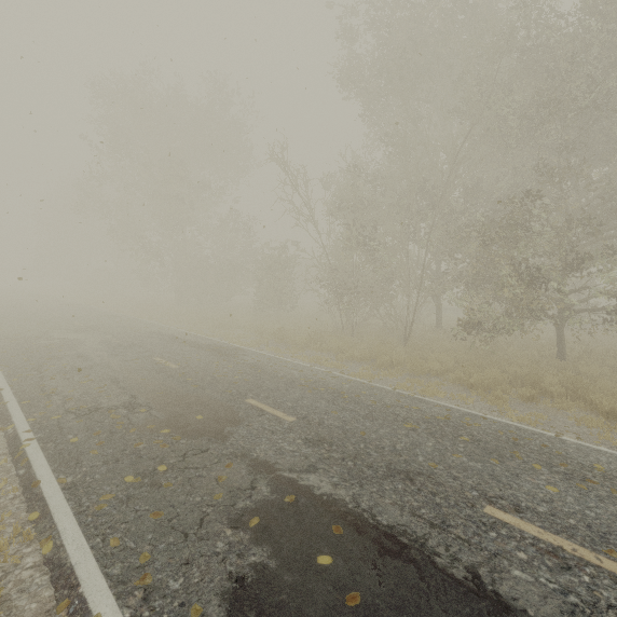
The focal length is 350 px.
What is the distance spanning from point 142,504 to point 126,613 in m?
1.41

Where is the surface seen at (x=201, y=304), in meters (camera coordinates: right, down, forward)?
(-9.12, -0.37, 29.66)

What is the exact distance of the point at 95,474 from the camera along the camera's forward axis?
4975 millimetres

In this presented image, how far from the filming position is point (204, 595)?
3167 mm

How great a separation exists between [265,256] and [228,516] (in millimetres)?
21609

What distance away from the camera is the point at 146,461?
5281 millimetres

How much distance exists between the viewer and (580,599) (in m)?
3.12

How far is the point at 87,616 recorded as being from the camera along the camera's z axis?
3034 millimetres

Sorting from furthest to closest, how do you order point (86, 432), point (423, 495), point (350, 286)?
point (350, 286) → point (86, 432) → point (423, 495)

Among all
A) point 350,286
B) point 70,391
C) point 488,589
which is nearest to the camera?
point 488,589

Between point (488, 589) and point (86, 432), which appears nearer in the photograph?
point (488, 589)

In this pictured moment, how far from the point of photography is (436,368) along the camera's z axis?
11226 millimetres

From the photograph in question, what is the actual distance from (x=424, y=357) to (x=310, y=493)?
33.8 feet

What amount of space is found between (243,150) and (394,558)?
99.7 feet

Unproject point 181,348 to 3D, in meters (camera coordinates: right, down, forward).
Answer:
(-4.62, 1.46, 12.80)

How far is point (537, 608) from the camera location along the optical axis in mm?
3025

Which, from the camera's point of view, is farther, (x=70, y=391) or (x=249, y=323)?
(x=249, y=323)

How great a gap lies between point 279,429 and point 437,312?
51.6ft

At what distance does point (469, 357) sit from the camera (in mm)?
13272

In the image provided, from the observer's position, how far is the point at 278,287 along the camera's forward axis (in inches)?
897

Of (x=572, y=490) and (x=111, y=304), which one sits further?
(x=111, y=304)

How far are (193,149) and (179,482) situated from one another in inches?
1135

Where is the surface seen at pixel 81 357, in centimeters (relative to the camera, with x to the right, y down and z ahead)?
(-713, 152, 1108)
